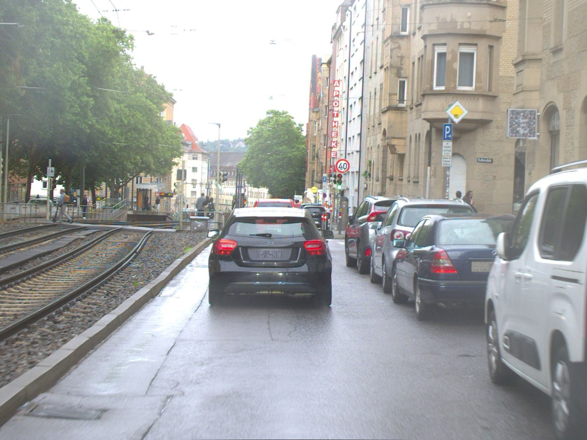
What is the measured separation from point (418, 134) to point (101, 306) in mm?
43663

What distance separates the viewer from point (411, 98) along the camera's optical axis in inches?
2364

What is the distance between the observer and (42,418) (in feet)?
28.6

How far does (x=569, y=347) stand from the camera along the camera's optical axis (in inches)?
315

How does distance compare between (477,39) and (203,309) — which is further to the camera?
(477,39)

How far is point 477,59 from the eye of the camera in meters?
47.4

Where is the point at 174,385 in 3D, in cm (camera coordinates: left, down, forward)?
(97, 135, 1029)

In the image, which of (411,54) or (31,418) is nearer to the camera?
(31,418)

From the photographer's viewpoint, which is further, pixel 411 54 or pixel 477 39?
pixel 411 54

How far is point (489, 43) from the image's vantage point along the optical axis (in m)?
46.9

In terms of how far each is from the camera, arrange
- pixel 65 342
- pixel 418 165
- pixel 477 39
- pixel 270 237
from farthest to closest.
pixel 418 165
pixel 477 39
pixel 270 237
pixel 65 342

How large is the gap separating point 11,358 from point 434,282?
19.2ft

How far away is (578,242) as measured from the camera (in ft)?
23.8

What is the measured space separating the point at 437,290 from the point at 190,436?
7690 millimetres

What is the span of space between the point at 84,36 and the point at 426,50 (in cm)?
3031

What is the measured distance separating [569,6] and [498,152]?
1860 centimetres

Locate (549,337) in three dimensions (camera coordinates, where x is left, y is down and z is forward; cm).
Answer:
(-149, 68, 734)

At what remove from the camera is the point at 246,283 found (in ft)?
56.2

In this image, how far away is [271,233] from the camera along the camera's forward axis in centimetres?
1727

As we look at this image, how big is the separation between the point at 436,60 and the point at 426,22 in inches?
396

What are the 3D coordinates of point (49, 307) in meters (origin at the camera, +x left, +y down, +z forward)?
(3.36, 1.20, 17.31)

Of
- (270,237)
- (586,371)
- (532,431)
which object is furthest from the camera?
(270,237)

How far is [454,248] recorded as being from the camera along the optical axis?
15.3 metres
